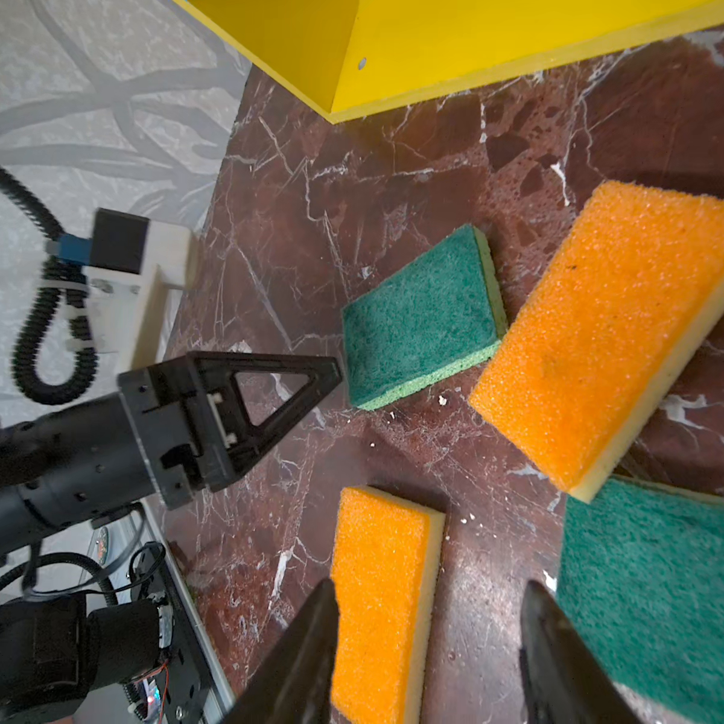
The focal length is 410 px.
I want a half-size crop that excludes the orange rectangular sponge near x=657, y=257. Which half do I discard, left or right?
right
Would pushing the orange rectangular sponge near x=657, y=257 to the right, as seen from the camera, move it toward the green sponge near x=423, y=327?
no
